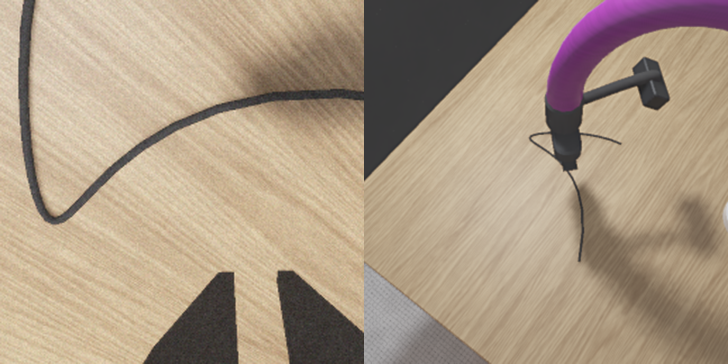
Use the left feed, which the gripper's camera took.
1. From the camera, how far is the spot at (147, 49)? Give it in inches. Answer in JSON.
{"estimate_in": 8}
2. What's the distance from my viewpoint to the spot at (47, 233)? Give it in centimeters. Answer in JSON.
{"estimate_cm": 26}
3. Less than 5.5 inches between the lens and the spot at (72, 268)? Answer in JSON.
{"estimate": false}
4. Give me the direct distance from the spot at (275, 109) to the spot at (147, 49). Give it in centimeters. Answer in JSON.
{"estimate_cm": 6}
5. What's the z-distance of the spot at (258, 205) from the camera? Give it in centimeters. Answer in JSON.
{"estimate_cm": 25}
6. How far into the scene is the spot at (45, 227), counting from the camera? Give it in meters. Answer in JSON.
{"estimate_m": 0.26}
